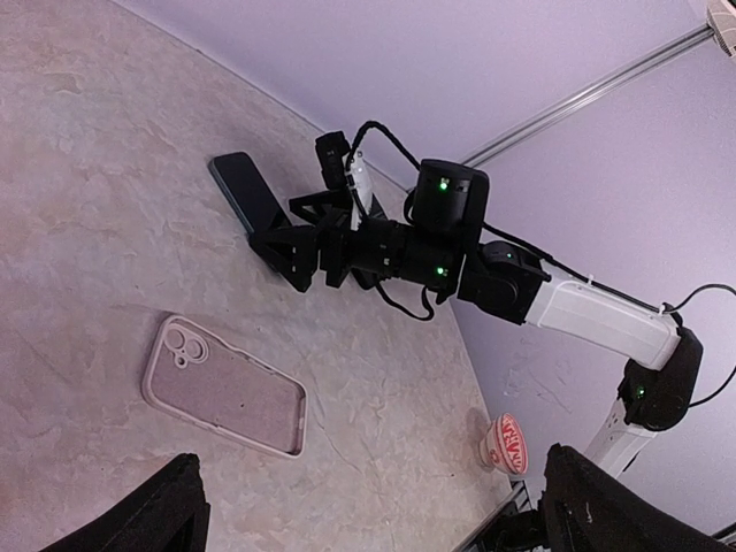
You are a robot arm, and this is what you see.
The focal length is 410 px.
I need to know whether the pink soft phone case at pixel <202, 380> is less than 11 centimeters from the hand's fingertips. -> no
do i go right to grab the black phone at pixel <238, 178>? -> no
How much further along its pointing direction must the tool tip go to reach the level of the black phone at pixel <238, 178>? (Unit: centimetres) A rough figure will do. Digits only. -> 37
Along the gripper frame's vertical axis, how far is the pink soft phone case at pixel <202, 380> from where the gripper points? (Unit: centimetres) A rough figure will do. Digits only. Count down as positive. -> 11
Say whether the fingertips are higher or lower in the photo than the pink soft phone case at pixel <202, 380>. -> lower
